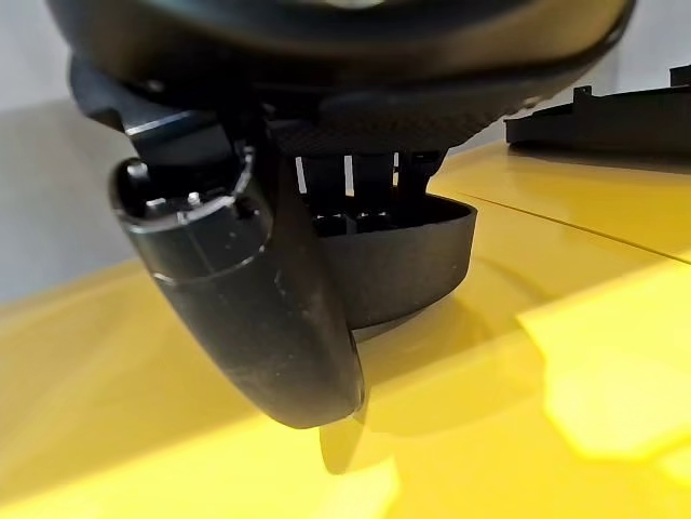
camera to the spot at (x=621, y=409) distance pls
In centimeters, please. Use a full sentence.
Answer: The camera's distance to the spot at (x=621, y=409) comes out to 8.9 centimeters.
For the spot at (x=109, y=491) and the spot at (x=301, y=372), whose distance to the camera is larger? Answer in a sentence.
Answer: Comparing the spot at (x=301, y=372) and the spot at (x=109, y=491), the more distant object is the spot at (x=109, y=491).
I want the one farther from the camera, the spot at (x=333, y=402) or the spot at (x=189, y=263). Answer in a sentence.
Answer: Of the spot at (x=333, y=402) and the spot at (x=189, y=263), the one farther from the camera is the spot at (x=333, y=402).
